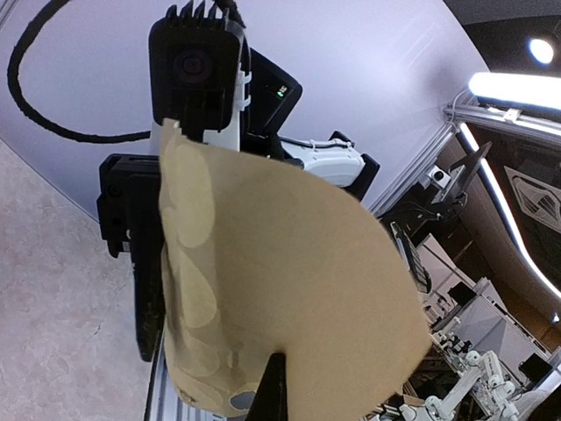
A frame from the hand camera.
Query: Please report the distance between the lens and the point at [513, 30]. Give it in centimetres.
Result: 177.5
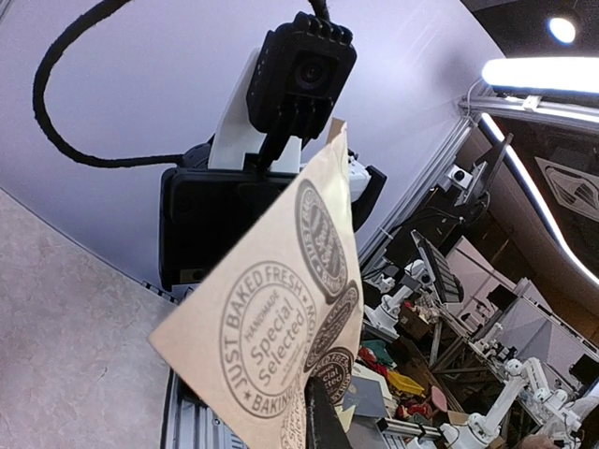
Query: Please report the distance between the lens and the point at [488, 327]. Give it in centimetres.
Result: 299.6
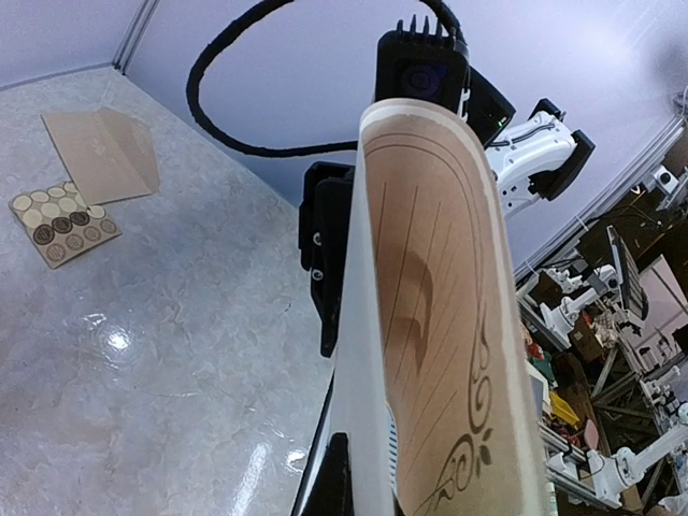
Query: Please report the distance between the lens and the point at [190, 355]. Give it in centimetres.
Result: 38.5
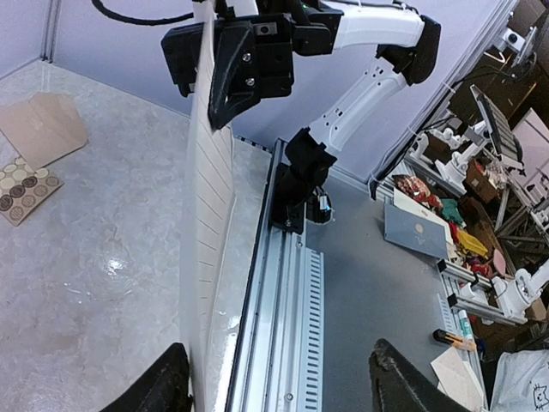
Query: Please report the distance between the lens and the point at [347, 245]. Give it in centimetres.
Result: 62.1
